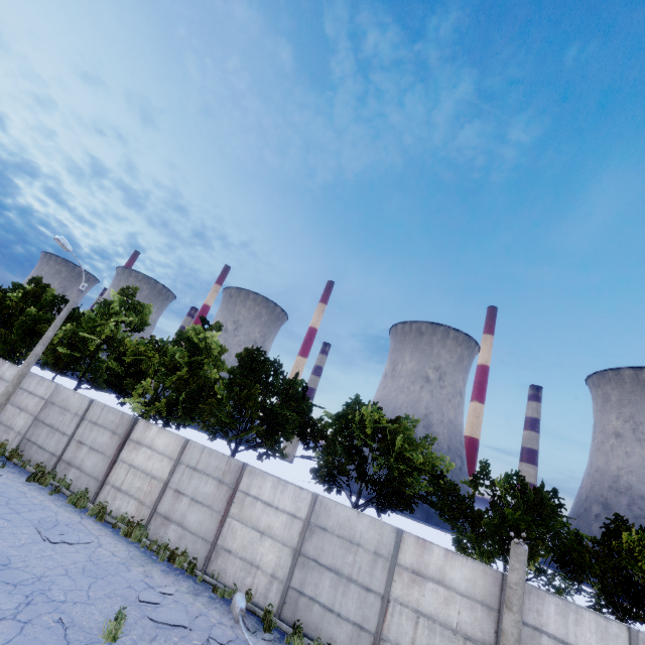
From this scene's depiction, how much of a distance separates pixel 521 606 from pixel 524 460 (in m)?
83.8

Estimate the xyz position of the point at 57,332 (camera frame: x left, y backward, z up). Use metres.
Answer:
(17.20, -20.97, -0.62)

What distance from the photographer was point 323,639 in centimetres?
966

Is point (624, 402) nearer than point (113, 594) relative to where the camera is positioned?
No

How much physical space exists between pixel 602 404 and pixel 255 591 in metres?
93.0

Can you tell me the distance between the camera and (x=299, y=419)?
1784 cm

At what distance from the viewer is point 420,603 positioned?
9.46m

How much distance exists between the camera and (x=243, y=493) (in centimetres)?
1213

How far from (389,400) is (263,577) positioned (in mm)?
70814

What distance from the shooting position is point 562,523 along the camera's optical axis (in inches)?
492

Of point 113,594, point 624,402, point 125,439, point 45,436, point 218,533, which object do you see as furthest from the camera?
point 624,402

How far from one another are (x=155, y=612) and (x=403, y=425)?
1221cm

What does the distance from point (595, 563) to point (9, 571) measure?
1815 centimetres

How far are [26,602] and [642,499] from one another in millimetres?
87843

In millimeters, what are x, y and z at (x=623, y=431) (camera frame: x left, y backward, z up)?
(-63198, -67750, -22971)

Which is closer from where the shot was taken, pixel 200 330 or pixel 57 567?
pixel 57 567

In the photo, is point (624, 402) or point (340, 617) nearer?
point (340, 617)

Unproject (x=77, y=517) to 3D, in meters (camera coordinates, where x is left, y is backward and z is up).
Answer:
(9.12, -11.98, -7.25)

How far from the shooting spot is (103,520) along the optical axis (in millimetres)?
12320

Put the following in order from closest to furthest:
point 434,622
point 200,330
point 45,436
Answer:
1. point 434,622
2. point 45,436
3. point 200,330

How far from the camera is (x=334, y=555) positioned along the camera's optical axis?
1053 cm

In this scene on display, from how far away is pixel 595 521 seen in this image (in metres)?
62.6

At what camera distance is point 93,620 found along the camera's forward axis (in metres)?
7.30
